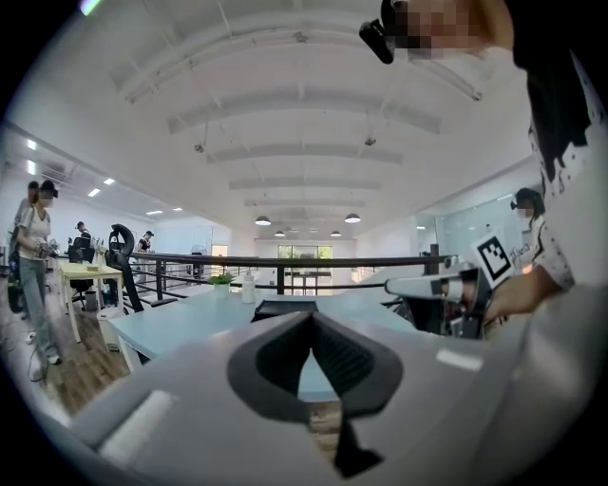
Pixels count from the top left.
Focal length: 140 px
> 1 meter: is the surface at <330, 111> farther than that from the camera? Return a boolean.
True
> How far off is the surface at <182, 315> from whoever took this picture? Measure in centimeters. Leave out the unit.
50.3
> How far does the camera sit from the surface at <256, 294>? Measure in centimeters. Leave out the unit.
101.8
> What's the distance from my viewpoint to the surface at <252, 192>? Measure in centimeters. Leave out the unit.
519.3
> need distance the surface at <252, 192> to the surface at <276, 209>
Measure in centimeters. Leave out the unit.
144.8
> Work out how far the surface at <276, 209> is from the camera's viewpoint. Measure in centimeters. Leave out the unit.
635.0
